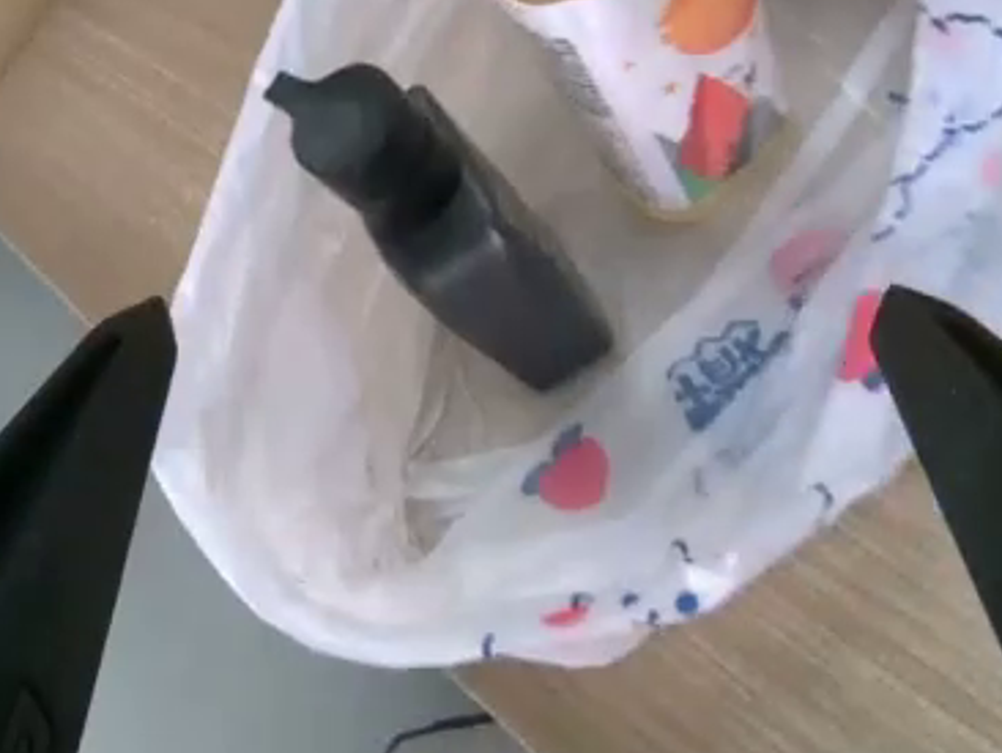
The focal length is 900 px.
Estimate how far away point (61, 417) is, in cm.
9.5
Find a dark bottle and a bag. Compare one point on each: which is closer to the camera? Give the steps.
Dark bottle: pixel (472, 253), depth ≈ 24.3 cm
Bag: pixel (442, 518), depth ≈ 30.6 cm
Compare the depths: 24.3 < 30.6
Answer: dark bottle
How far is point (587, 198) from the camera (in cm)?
33.9
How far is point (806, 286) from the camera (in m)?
0.277
